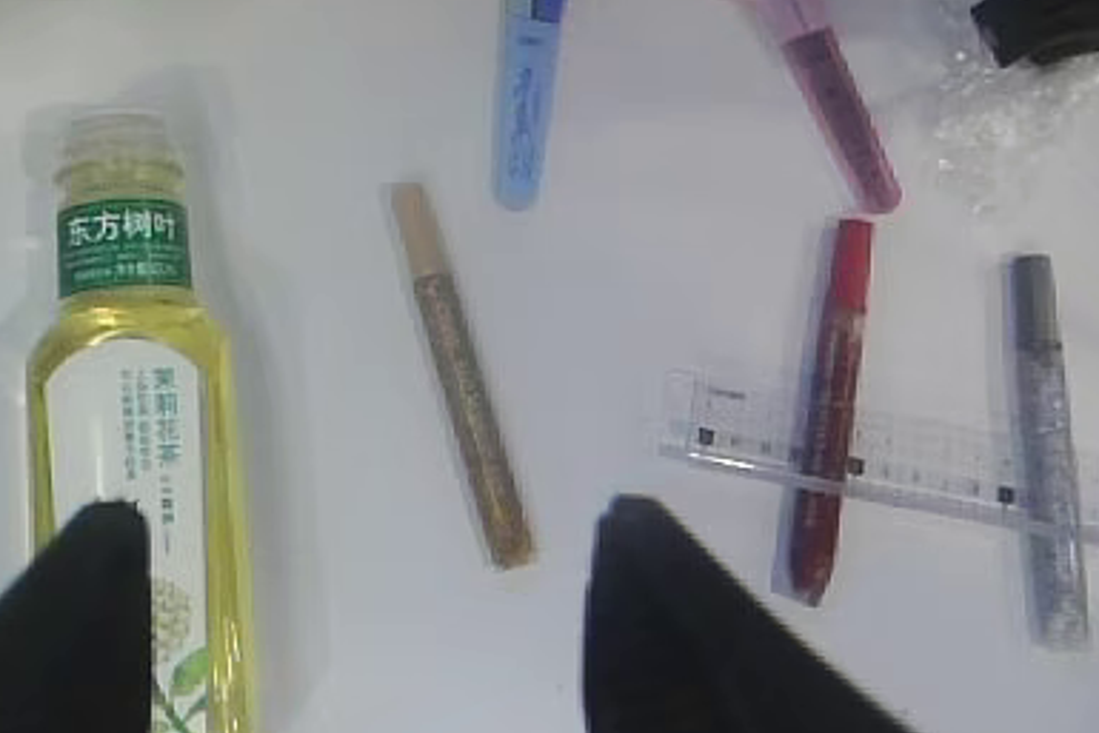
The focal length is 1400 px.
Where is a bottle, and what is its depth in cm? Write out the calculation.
Position in the image: (132, 417)
Edge pixels: (32, 470), (239, 450)
Span in the image = sqrt((239 - 32)**2 + (470 - 450)**2) = 208 px
Real span ~ 6.0 cm
Depth = focal length * real span / span in the image = 1400 * 6.0 / 208 = 40.4 cm
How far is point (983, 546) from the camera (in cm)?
46.5
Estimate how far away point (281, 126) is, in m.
0.48
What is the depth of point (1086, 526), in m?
0.47
